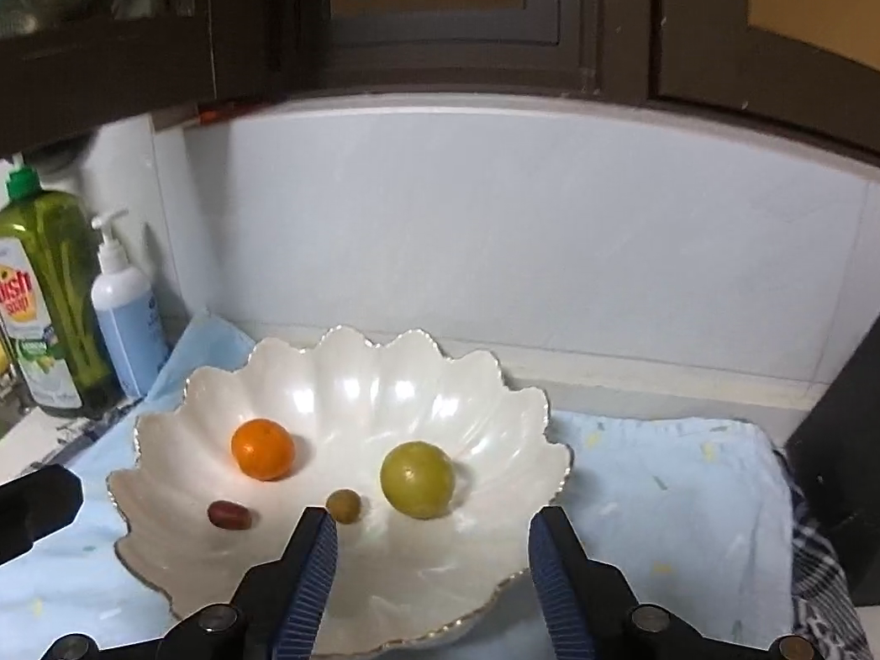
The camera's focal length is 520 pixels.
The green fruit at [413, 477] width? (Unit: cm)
4.6 centimetres
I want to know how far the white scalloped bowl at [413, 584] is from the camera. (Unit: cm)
28.4 centimetres
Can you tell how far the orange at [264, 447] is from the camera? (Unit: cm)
34.4 centimetres
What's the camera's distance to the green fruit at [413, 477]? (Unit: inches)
12.2 inches
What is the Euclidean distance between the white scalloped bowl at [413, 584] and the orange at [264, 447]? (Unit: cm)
14.1 centimetres
